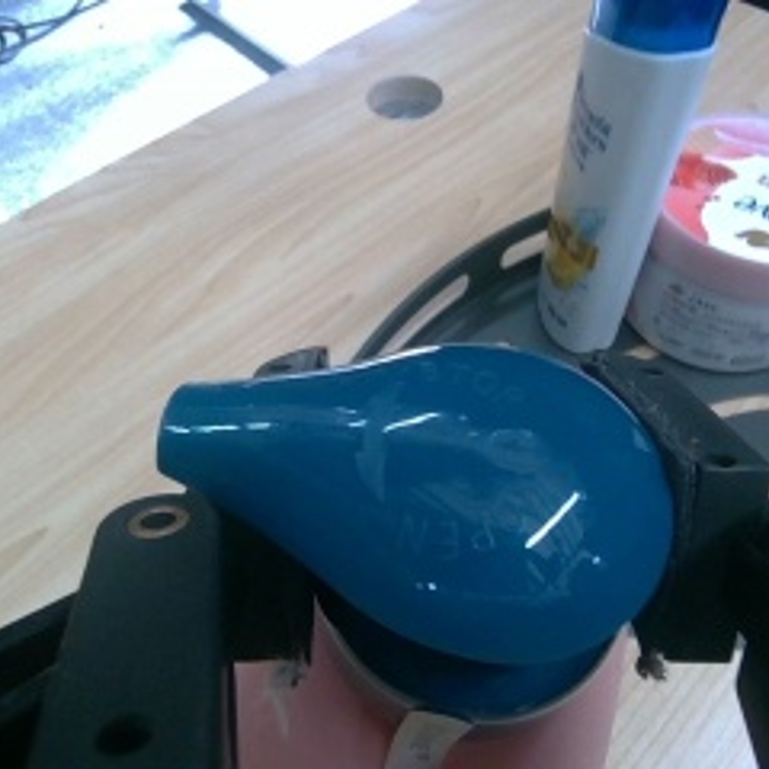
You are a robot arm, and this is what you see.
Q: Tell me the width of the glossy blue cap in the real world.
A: around 3.2 centimeters
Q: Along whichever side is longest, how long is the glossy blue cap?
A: around 5.8 centimeters
